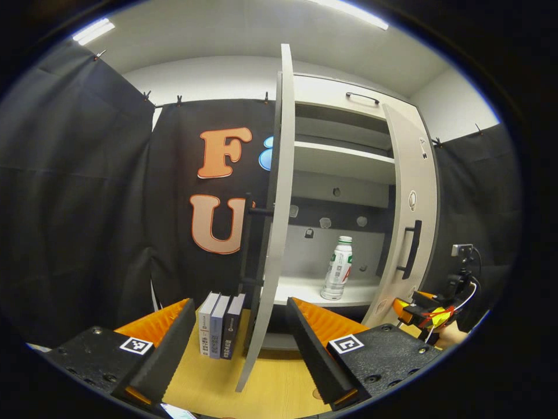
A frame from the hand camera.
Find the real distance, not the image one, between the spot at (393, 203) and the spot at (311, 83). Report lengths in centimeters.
59.8 centimeters
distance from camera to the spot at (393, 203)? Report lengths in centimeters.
68.0 centimeters
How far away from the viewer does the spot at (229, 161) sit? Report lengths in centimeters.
84.9 centimeters
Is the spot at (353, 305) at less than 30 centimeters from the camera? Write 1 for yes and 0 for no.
0
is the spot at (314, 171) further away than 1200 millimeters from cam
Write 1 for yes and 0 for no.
0
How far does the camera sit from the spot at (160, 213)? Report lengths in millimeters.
772 millimeters
